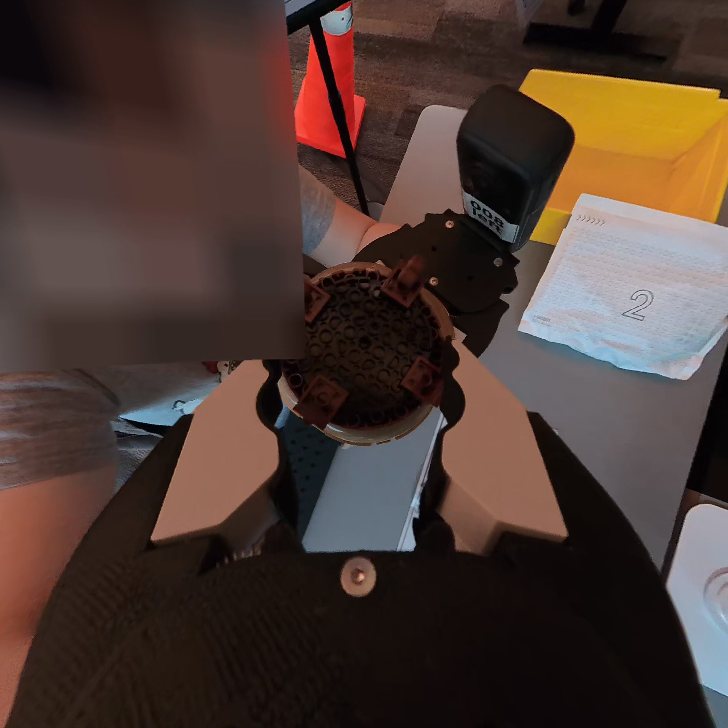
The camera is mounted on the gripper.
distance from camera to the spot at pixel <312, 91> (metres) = 1.25
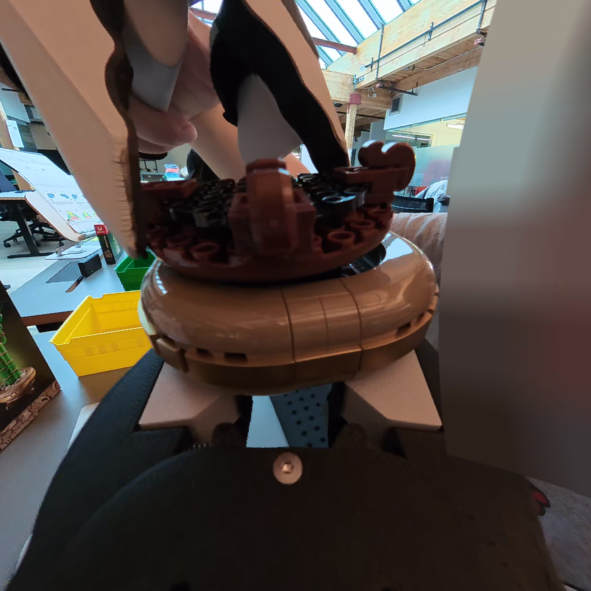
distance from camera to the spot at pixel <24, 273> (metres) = 2.82
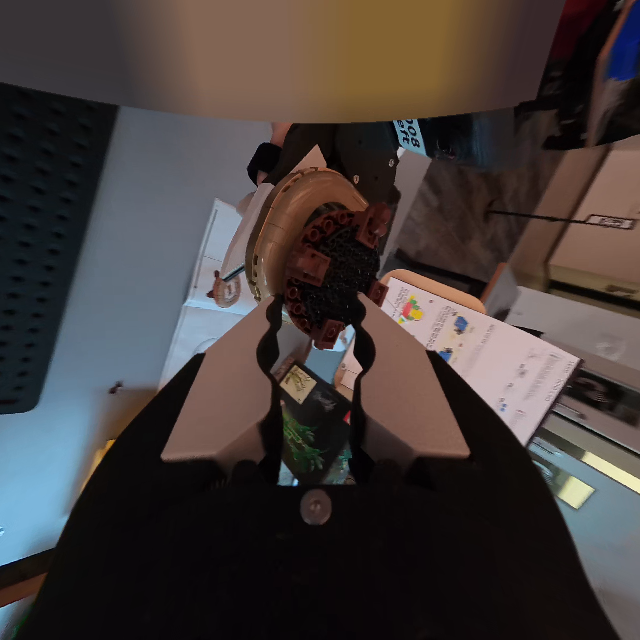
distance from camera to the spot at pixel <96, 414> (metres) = 0.45
